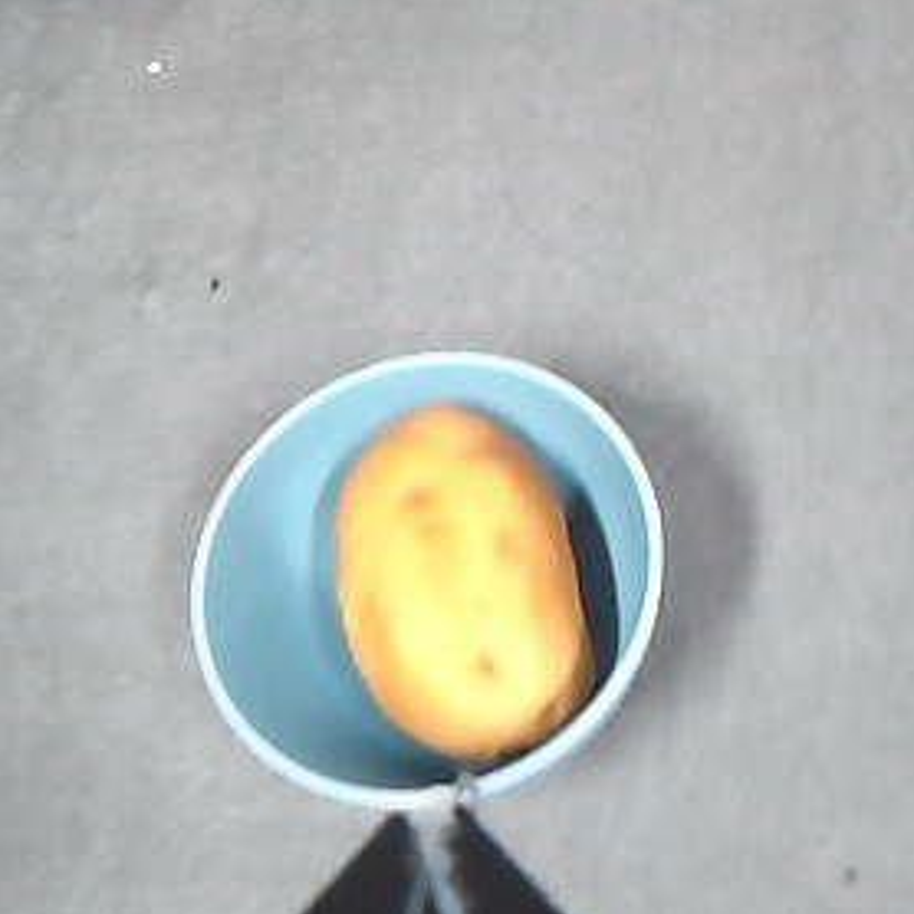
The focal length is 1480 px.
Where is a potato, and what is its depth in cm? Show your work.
Location: (455, 567)
Edges: (343, 613), (573, 555)
Size in pixels = √((573 - 343)² + (613 - 555)²) = 237 px
Real size ≈ 6.0 cm
Distance = focal length × real size / size in pixels = 1480 × 6.0 / 237 = 37.5 cm
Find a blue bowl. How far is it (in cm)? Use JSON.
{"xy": [271, 649], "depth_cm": 39.3}
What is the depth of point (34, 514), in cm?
46.8
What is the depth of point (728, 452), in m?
0.417
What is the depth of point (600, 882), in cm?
38.3
